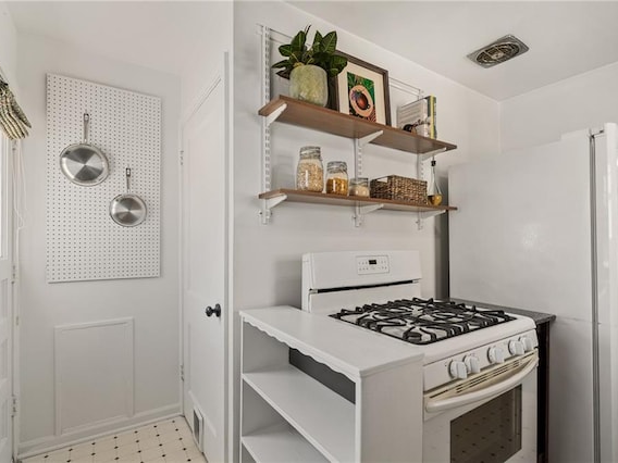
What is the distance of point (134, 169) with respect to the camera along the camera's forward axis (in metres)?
2.31

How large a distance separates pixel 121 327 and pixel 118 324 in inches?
1.3

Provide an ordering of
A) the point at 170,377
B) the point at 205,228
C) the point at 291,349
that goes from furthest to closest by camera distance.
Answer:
the point at 170,377, the point at 205,228, the point at 291,349

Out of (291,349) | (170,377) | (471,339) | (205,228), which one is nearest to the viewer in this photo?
(471,339)

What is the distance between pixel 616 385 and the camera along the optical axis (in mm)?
1594

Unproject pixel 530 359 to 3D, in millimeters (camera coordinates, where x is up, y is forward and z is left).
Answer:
(-539, 1446, -933)

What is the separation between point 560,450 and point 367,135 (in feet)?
6.21

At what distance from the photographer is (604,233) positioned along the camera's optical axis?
5.21 ft

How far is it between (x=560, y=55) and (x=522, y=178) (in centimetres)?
96

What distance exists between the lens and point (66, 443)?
2069 mm

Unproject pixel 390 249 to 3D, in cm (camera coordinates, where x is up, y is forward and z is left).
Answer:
(-11, 208, -49)

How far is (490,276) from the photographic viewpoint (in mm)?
2040

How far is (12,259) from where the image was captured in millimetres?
1859

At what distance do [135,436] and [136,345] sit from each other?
569 mm

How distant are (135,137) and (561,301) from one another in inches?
107

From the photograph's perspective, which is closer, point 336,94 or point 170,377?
point 336,94

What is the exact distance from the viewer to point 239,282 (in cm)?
156

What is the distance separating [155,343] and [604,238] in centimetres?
269

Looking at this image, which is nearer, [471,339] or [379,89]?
[471,339]

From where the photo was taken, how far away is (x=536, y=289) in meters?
1.83

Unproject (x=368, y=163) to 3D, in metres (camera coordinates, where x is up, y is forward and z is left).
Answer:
(0.40, 2.02, -0.35)

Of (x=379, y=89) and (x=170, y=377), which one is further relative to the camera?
(x=170, y=377)

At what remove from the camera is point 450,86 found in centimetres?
249
